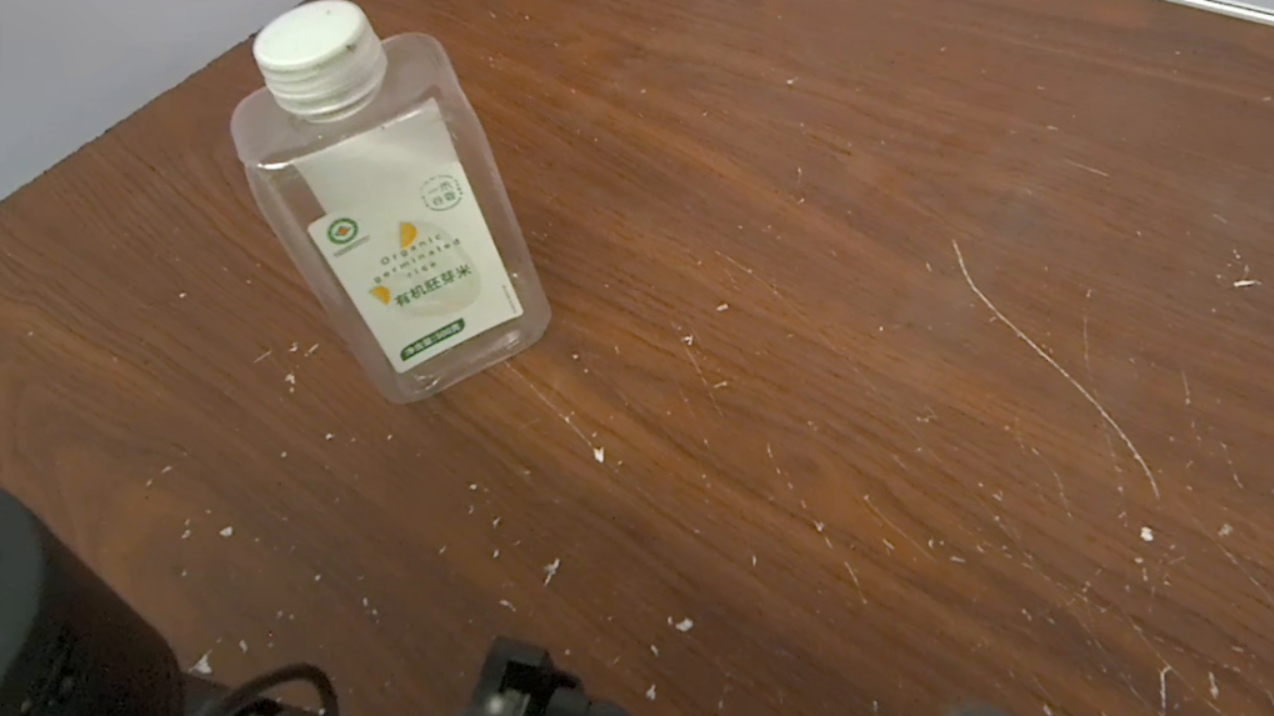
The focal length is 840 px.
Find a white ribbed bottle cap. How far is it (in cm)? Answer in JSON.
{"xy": [316, 49], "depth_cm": 29.7}
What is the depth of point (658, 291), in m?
0.42
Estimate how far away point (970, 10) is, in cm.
55.5
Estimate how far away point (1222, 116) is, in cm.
46.9
